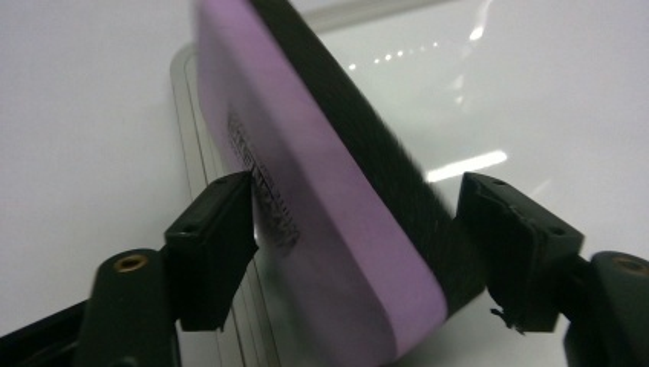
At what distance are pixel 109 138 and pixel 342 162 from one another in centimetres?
12.7

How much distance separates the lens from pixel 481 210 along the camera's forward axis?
3.40 inches

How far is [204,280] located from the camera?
0.222ft

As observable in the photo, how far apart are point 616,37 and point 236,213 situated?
0.193 m

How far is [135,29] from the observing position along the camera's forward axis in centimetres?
18.7

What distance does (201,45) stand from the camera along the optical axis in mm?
99

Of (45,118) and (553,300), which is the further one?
(45,118)

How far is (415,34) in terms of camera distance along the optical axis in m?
0.163

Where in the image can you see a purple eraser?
(306, 191)

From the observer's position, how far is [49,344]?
59 millimetres

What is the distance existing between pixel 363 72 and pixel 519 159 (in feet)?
0.250

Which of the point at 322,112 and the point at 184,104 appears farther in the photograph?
the point at 184,104

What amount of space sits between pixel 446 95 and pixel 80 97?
17.8cm

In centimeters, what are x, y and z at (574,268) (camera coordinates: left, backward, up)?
(-5.1, -6.7, -1.7)

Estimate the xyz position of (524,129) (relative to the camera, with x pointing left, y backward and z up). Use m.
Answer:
(-0.083, -0.138, 0.023)

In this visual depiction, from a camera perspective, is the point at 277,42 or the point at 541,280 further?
the point at 277,42

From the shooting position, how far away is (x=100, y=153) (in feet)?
0.493

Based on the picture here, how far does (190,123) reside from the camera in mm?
144
